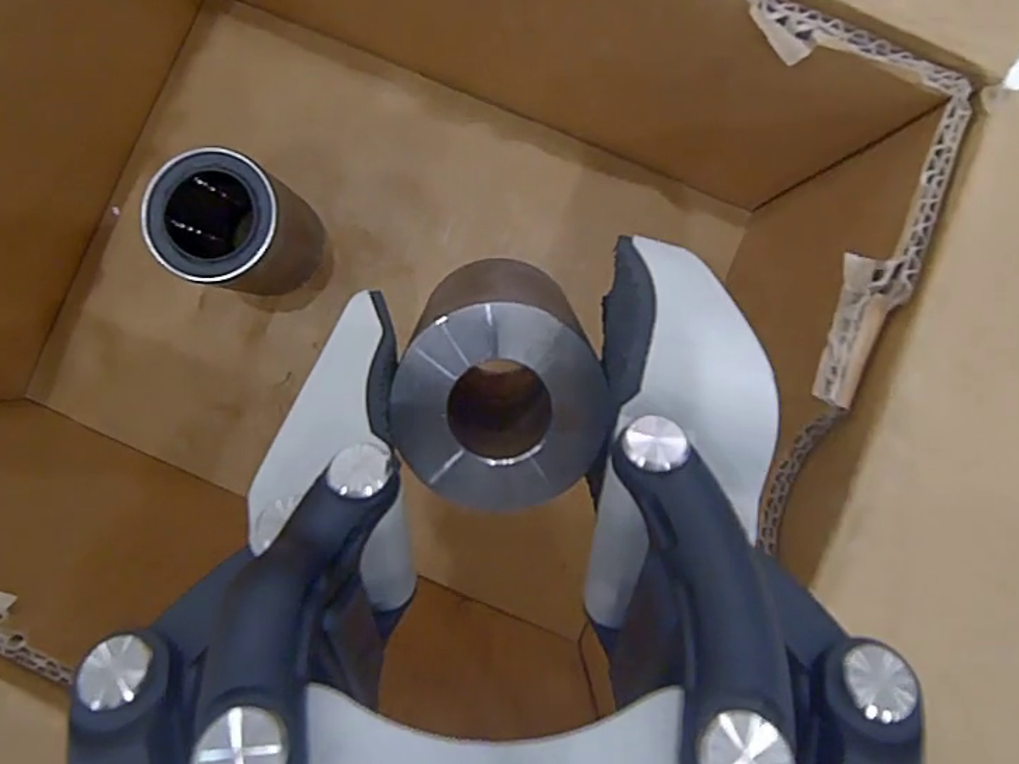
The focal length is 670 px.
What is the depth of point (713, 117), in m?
0.240
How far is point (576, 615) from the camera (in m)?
0.300
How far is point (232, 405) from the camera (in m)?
0.309
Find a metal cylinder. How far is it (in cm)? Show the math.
Location: (218, 219)
Edge pixels: (222, 283), (246, 158)
Span in pixels = sqrt((246 - 222)^2 + (283 - 158)^2) = 127 px
Real span: about 4.7 cm
Depth = focal length * real span / span in pixels = 670 * 4.7 / 127 = 24.8 cm
